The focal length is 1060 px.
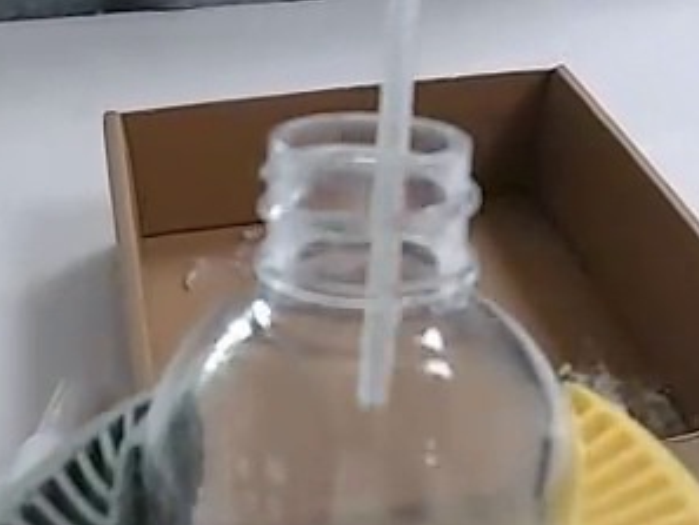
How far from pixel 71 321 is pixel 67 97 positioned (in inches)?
5.58

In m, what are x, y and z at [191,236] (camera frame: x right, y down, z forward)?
(-0.057, -0.009, 0.383)

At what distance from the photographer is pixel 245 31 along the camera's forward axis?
499 mm

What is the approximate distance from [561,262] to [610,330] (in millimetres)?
35

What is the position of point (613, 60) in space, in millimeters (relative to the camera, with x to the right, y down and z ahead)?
(119, -92, 480)

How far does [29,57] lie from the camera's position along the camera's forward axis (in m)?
0.476

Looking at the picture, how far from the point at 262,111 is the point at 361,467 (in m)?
0.275

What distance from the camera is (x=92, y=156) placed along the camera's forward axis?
0.417 meters

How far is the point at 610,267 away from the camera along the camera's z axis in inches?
14.09

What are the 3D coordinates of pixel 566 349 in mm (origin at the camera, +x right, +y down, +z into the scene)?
(70, 28, 347)

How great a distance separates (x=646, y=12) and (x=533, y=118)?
156 millimetres

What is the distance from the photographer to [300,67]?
47.6 centimetres

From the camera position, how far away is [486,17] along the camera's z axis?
51.0 centimetres

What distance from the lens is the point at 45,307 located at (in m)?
0.353

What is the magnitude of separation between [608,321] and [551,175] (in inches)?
2.51

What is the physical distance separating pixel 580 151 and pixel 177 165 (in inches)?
5.55

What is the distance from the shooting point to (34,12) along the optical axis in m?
0.504

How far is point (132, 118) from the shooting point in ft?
1.166
